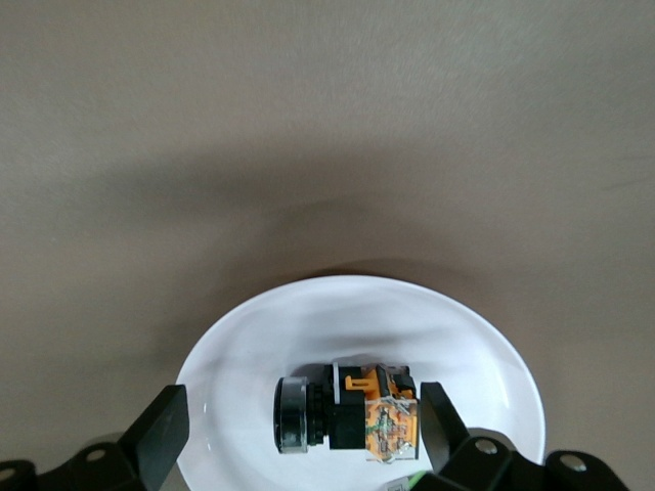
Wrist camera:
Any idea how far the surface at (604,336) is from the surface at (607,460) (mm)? About 77 millimeters apart.
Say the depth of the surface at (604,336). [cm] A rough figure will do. 19 centimeters from the camera.
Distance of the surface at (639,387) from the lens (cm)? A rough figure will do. Roughly 20 centimeters.
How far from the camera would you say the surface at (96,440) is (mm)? Roughly 226 millimeters from the viewpoint.
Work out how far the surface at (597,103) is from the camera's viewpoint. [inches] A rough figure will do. It's 6 inches away.
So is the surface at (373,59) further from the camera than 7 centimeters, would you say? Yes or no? Yes
